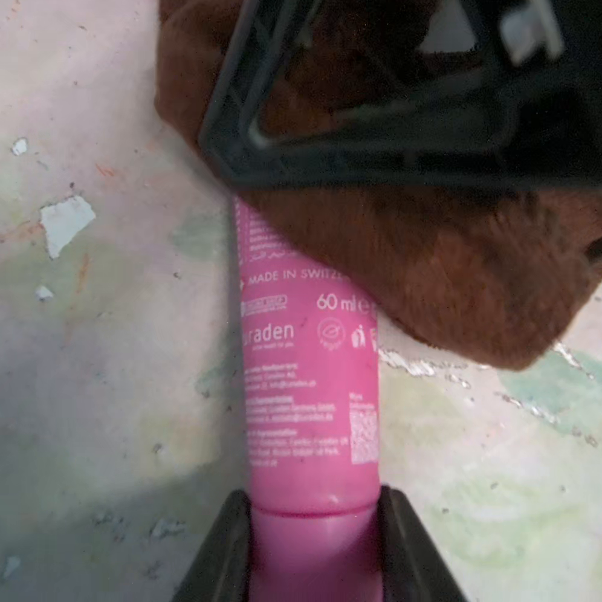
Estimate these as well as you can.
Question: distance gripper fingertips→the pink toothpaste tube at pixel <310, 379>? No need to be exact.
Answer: That's about 3 cm.

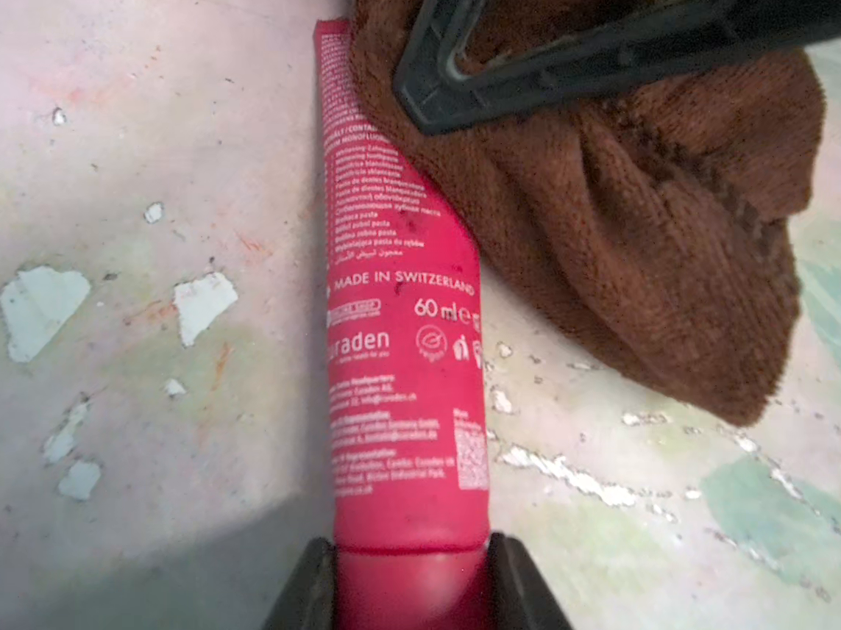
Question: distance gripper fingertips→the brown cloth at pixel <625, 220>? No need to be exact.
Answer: That's about 7 cm.

